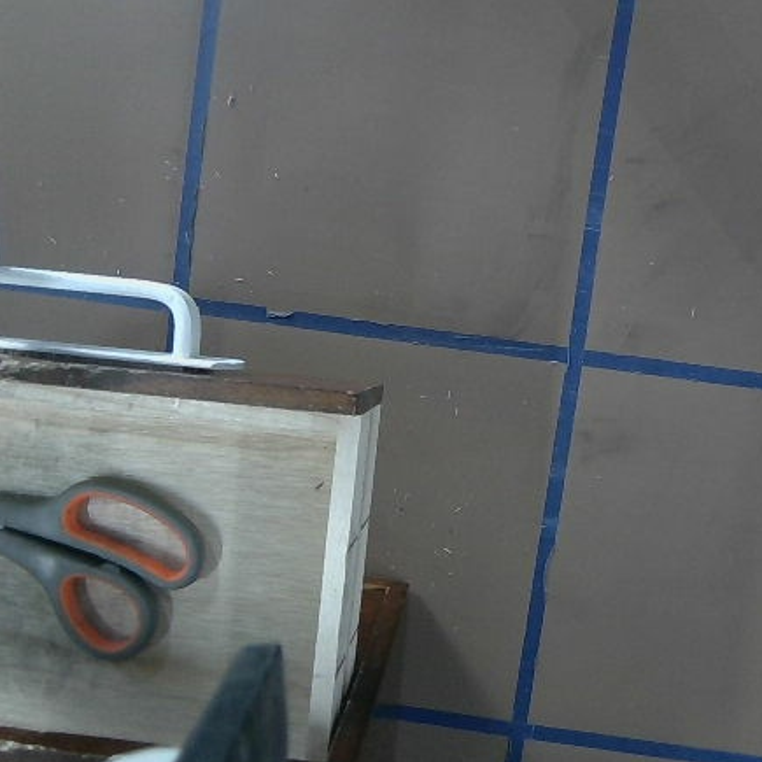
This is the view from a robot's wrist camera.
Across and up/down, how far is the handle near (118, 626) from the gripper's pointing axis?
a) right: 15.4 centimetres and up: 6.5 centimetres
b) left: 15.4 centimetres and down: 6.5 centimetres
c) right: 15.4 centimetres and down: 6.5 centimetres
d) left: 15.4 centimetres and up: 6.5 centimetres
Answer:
b) left: 15.4 centimetres and down: 6.5 centimetres
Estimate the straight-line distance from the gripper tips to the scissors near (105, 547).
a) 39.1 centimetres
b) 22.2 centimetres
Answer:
b) 22.2 centimetres
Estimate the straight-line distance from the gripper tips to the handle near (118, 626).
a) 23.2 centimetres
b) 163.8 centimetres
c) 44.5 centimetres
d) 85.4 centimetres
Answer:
a) 23.2 centimetres
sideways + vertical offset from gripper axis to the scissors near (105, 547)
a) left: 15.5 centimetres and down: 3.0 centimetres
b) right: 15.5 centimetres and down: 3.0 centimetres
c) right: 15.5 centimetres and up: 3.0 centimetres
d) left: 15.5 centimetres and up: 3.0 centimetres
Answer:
a) left: 15.5 centimetres and down: 3.0 centimetres
